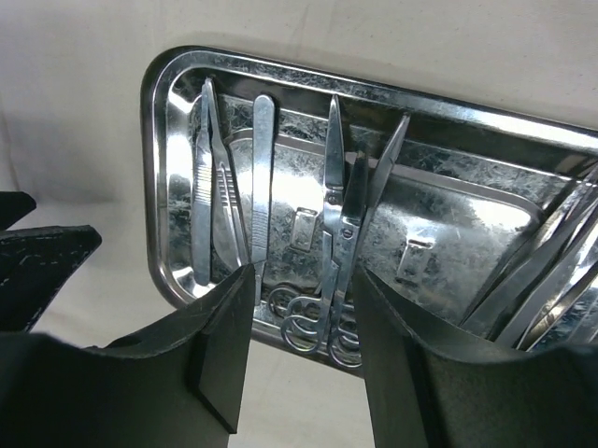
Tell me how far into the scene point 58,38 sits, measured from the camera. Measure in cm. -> Approximately 19.5 cm
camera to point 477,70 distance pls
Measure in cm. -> Approximately 14.7 cm
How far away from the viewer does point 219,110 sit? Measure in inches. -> Approximately 7.2 in
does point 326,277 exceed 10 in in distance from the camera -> Nope
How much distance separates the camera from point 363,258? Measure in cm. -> Approximately 19.5 cm
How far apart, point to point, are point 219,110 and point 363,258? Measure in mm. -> Approximately 106 mm
